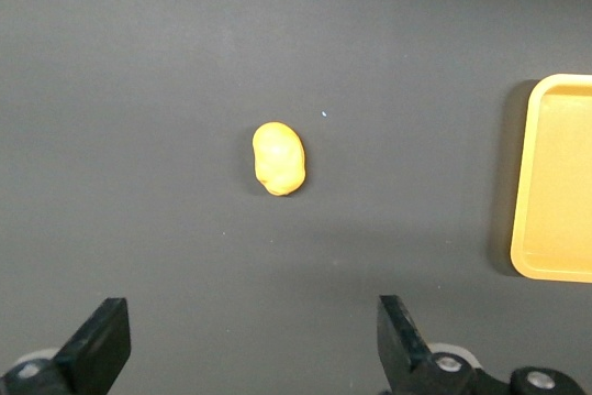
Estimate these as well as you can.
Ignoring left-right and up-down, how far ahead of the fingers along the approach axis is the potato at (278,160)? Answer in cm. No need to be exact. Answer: 38
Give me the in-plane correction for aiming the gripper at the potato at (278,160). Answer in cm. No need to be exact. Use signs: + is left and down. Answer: [-1, -3]
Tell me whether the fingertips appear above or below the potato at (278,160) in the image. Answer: below
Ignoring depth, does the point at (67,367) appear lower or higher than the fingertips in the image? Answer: lower
